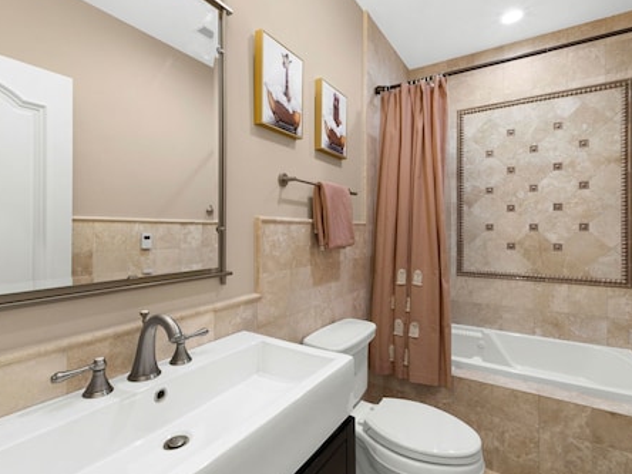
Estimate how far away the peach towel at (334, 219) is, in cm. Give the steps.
Edges: (330, 182), (335, 249)
Actual size ≈ 31.5 cm
Size in pixels = √((335 - 330)² + (249 - 182)²) = 67 px
Focal length ≈ 330 px
Distance = focal length · actual size / size in pixels = 330 · 31.5 / 67 = 155.1 cm
